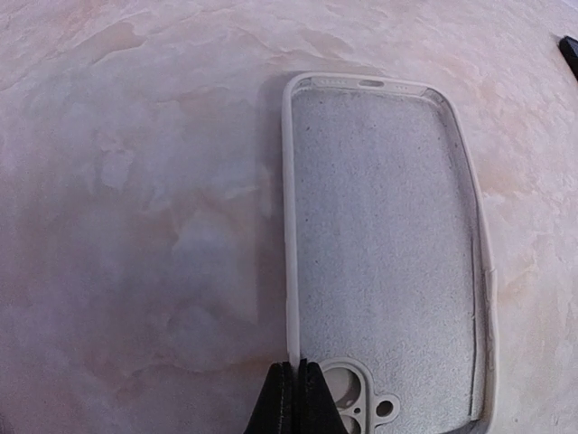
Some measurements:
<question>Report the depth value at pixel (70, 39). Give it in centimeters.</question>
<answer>13.1 cm</answer>
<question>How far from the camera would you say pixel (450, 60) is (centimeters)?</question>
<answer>15.1 cm</answer>
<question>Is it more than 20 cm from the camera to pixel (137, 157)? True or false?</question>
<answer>False</answer>
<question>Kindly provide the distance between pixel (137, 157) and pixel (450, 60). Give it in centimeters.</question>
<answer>17.0 cm</answer>
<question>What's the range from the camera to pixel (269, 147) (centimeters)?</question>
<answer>12.2 cm</answer>
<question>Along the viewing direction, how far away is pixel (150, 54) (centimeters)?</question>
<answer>13.0 cm</answer>
